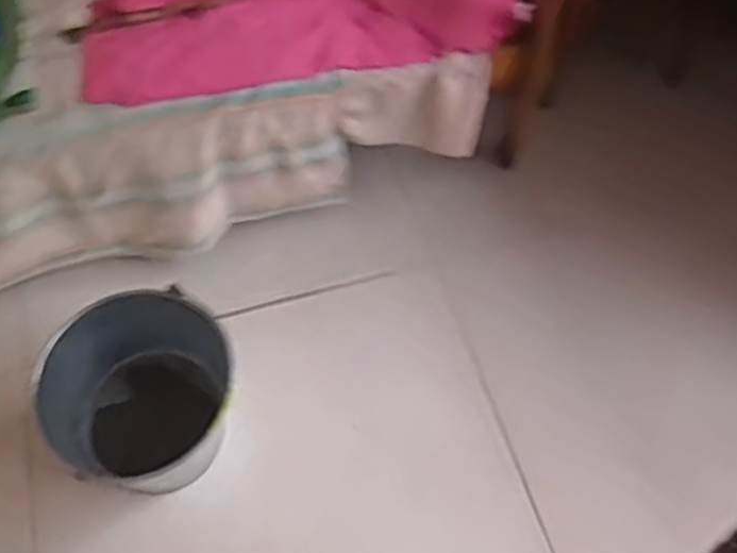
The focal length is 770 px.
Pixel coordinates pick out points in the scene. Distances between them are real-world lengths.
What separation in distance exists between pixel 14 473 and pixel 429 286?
0.817 m

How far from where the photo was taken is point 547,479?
152.1 centimetres

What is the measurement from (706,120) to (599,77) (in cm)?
33.2

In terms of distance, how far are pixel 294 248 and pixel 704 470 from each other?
882 mm

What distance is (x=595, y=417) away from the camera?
61.18 inches

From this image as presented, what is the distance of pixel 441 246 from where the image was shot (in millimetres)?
1569

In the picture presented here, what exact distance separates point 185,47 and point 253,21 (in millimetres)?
133

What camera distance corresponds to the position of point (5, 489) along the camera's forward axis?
131.6cm

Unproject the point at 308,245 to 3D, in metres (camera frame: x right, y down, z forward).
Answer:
(-0.120, -0.070, 1.533)

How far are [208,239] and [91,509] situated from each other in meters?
0.487

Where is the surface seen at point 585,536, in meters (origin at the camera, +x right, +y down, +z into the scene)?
(0.387, 0.453, 1.466)

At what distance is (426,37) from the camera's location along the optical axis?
1369 mm

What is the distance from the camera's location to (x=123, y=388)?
129.1 centimetres

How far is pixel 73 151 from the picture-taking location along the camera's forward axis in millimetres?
1239

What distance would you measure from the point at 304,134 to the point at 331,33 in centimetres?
19.5

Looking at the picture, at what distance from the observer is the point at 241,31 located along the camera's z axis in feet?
4.343

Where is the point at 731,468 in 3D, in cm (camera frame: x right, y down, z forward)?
(67.4, 34.5, 151.4)

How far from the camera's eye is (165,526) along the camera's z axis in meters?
1.267
